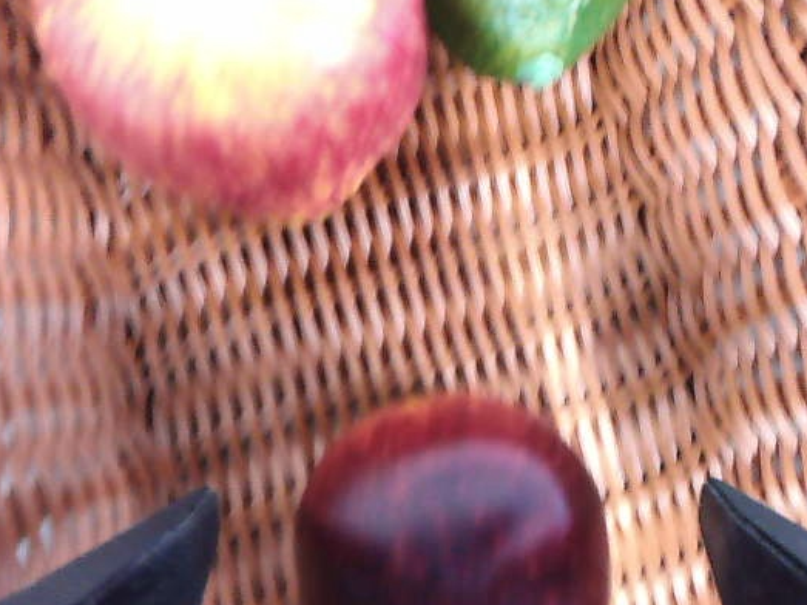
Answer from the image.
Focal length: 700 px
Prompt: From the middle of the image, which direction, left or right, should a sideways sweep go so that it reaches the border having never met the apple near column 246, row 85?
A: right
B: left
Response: A

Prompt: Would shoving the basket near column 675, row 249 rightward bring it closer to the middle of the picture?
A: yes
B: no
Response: B

